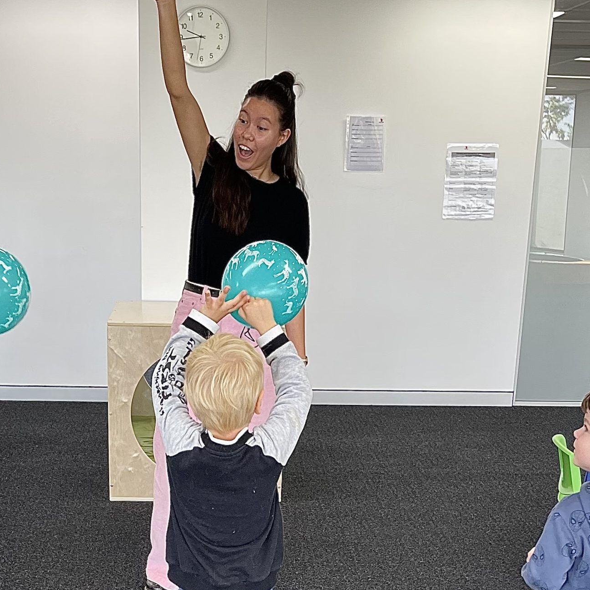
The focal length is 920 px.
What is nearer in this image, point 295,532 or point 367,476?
point 295,532

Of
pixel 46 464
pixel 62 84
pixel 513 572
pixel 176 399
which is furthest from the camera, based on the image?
pixel 62 84

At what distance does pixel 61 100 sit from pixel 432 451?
9.95 feet

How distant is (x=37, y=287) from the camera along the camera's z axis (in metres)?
5.80

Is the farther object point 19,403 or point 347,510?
point 19,403

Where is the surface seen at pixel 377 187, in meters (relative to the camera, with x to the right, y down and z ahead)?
(0.50, -0.65, 5.90)

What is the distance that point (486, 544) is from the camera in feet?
12.4

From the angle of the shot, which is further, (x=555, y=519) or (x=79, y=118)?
(x=79, y=118)

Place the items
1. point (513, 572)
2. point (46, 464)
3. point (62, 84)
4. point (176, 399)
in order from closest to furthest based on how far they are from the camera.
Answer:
point (176, 399)
point (513, 572)
point (46, 464)
point (62, 84)

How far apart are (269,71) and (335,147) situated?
0.61 metres

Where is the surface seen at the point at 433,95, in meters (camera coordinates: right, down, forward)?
(0.82, -1.19, 5.85)

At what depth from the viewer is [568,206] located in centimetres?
607

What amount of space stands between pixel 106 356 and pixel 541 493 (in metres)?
2.37

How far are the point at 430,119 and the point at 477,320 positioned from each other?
1.29 metres

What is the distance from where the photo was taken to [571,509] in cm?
187

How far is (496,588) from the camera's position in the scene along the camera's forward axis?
132 inches

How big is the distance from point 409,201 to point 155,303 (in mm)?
2158

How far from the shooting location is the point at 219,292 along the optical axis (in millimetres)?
2636

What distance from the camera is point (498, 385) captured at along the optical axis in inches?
242

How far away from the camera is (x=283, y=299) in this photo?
81.4 inches

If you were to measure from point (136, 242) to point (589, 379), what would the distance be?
3085 mm

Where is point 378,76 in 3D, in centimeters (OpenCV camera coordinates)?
(49, -129, 581)

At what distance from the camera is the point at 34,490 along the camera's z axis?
416 cm
